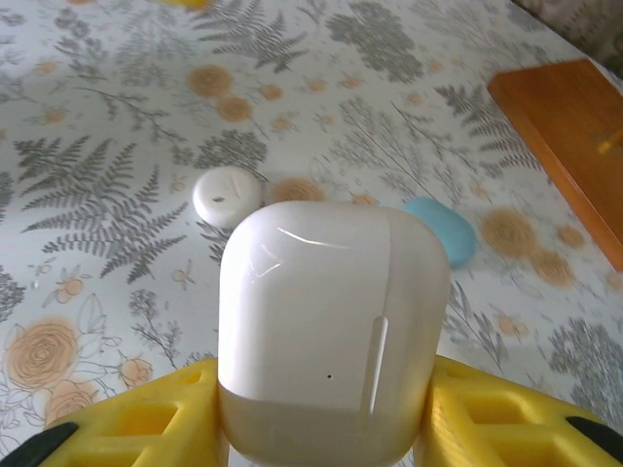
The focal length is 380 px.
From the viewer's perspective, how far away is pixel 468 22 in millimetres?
433

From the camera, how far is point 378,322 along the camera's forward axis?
2.69 inches

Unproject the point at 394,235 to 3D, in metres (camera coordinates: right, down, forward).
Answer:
(0.015, 0.001, 0.070)

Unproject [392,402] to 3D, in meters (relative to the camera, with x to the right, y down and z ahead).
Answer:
(0.015, 0.032, 0.072)

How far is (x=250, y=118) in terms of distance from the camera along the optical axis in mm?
332

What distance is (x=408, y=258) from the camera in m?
0.07

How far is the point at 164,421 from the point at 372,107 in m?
0.33

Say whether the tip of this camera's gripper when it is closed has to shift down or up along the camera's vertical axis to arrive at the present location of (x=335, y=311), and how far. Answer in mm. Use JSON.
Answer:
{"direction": "up", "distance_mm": 21}

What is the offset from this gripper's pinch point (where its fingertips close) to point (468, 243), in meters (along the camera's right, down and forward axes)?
(0.108, -0.028, 0.175)

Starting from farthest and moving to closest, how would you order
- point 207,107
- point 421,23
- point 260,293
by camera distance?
point 421,23
point 207,107
point 260,293

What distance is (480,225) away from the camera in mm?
308

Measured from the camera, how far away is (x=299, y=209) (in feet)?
0.24

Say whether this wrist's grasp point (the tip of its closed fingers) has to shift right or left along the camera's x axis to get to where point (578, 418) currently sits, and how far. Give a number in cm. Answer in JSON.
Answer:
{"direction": "right", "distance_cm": 4.3}

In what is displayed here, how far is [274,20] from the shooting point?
39.6 cm

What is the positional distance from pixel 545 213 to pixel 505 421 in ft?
0.99

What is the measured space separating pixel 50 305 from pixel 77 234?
0.167 feet

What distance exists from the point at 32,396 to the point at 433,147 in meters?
0.34

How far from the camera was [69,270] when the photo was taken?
254 millimetres

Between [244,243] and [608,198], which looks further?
[608,198]

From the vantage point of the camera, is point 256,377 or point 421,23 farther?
point 421,23

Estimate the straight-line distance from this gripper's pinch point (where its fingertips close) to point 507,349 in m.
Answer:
0.22

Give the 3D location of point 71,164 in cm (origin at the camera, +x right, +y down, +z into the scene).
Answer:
(-18.8, -5.3, 29.1)

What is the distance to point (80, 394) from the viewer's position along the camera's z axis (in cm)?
22.2

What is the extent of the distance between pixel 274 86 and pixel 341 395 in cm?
33.0

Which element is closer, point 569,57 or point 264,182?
point 264,182

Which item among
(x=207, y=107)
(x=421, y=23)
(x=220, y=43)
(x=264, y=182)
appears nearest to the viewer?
(x=264, y=182)

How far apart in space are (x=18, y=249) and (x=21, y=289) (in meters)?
0.03
